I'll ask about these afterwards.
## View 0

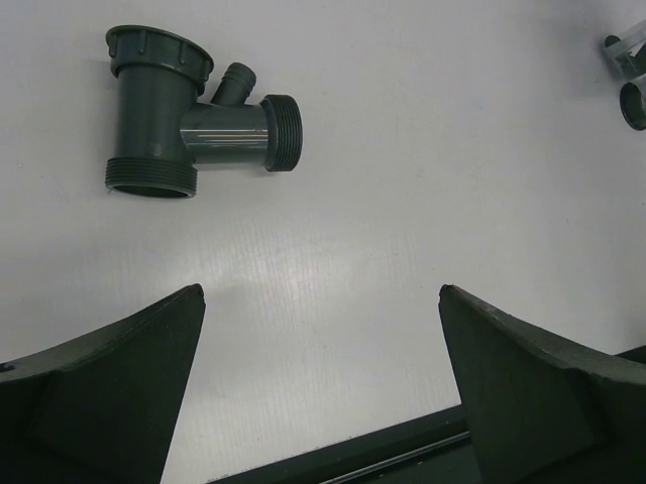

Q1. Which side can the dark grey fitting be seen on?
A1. left

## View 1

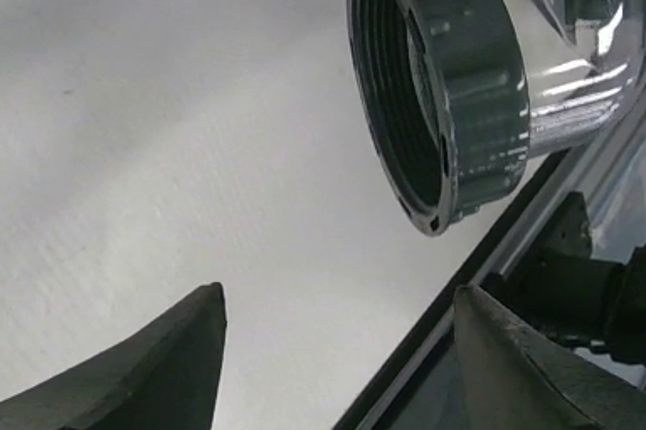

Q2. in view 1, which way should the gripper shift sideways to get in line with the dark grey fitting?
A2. right

